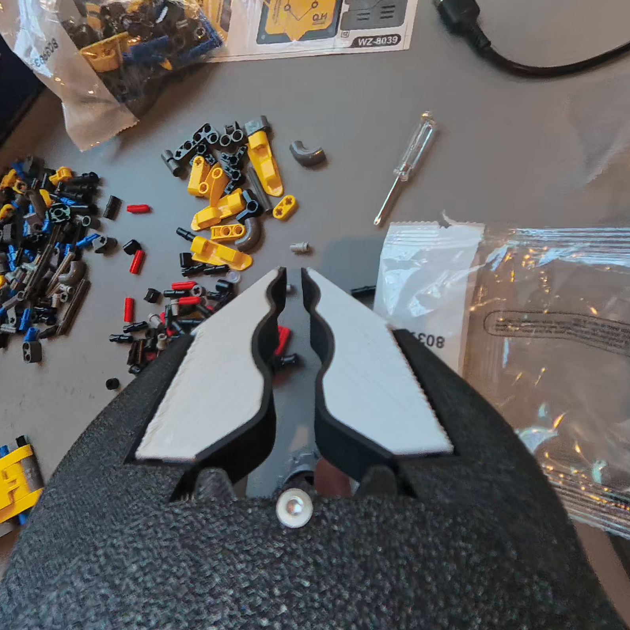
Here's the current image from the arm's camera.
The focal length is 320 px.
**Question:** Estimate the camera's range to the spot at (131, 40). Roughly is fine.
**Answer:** ~18 centimeters

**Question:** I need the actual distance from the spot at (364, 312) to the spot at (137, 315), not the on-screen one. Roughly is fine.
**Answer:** ~17 centimeters

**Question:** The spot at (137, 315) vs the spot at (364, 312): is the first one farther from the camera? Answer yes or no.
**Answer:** Yes

